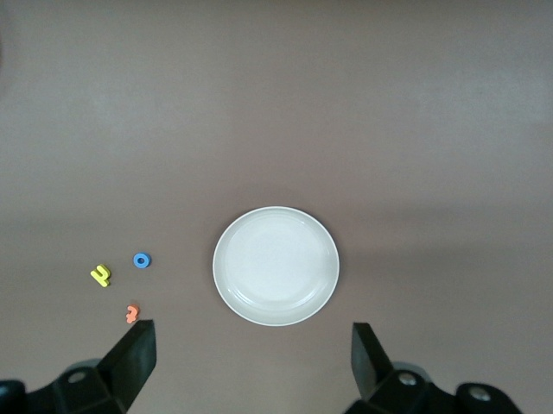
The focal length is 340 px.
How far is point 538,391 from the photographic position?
23.06 inches

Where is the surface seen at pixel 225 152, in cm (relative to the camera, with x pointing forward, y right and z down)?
(51.8, -8.1, -8.7)

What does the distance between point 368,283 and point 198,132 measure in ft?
1.201

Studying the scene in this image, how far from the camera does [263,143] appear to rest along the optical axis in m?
0.515

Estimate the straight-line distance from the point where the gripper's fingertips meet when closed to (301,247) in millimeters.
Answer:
377

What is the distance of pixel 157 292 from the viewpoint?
55.9 cm

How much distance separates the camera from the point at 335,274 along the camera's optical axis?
52.8cm

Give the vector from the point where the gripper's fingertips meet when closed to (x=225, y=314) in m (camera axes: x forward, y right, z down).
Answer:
(0.402, -0.080, 0.120)

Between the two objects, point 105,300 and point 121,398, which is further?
point 105,300

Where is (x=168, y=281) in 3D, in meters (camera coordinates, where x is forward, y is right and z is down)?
(0.555, -0.184, 0.122)

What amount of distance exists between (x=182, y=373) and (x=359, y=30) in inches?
24.89

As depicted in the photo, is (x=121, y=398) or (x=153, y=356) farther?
(x=153, y=356)

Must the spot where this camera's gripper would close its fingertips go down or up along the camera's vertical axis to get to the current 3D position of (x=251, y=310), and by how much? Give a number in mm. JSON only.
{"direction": "down", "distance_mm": 109}

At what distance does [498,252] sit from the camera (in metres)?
0.544

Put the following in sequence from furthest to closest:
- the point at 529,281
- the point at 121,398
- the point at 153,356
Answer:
the point at 529,281 → the point at 153,356 → the point at 121,398

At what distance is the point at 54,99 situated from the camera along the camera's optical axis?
0.504 meters

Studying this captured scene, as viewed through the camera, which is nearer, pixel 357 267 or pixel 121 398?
pixel 121 398

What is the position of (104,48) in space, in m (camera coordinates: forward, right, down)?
(0.491, -0.259, -0.237)

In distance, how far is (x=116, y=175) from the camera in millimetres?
524

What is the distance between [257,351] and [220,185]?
29.4cm

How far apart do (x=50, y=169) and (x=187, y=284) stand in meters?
0.283

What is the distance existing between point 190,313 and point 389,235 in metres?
0.356

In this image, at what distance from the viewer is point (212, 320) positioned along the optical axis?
1.862 feet

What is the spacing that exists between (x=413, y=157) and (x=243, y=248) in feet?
0.997

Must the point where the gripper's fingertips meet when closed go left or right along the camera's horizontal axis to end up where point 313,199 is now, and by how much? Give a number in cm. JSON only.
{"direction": "right", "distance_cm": 6.5}

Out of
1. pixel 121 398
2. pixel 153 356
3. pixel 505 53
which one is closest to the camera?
pixel 121 398

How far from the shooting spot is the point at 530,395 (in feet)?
1.928
